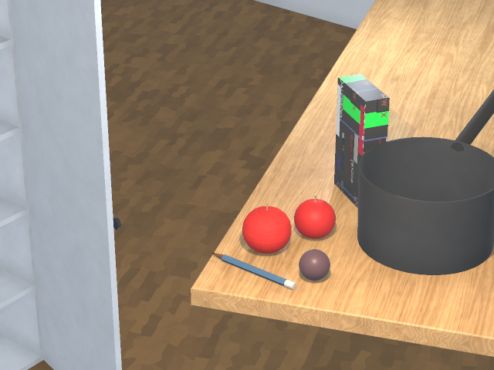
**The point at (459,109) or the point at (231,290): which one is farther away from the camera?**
point at (459,109)

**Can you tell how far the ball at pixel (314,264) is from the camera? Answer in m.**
1.70

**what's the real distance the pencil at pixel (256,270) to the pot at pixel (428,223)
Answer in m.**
0.24

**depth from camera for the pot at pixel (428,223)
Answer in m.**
1.70

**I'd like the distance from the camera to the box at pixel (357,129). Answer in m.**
1.85

